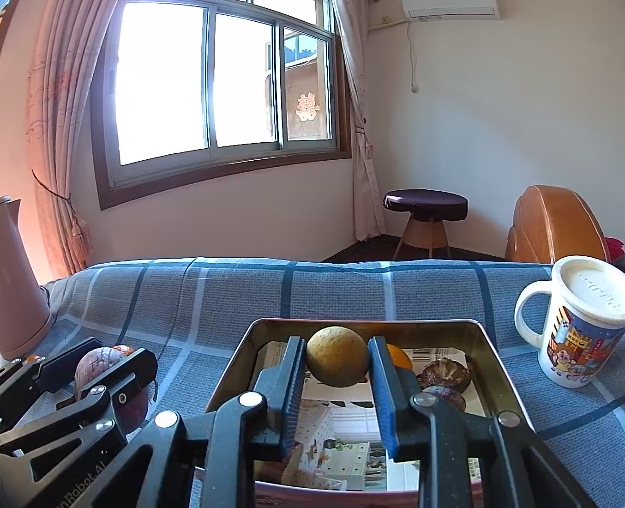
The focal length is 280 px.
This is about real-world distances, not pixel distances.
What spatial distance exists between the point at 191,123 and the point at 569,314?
155.1 centimetres

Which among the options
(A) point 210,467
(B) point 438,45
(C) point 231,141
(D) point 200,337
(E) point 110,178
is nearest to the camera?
(A) point 210,467

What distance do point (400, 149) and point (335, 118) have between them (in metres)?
0.625

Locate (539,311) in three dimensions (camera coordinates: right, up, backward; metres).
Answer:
(0.247, -0.059, -0.233)

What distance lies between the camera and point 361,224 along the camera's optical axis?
2.365 m

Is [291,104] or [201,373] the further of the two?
[291,104]

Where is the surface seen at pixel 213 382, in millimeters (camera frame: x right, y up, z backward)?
(-93, -115, -230)

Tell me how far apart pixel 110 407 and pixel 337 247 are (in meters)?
2.227

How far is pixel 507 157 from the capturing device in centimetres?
172.3

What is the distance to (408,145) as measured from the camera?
2.193m

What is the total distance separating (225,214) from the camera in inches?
56.35

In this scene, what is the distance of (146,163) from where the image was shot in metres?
1.080

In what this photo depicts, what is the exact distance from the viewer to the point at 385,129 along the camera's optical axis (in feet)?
7.378

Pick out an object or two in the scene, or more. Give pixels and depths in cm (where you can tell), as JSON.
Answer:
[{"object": "white lidded mug", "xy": [578, 323]}, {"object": "round stool", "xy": [426, 213], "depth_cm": 176.1}, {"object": "dark brown fruit", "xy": [447, 374], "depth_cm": 18.8}, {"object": "tin tray", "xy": [230, 379], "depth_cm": 18.3}, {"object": "small yellow-brown round fruit", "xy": [337, 356], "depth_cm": 10.4}]

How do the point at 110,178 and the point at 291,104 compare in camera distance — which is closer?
the point at 110,178

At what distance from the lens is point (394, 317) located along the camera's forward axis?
26.1 centimetres

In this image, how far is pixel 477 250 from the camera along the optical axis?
2.122m

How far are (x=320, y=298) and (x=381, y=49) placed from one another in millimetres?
2588
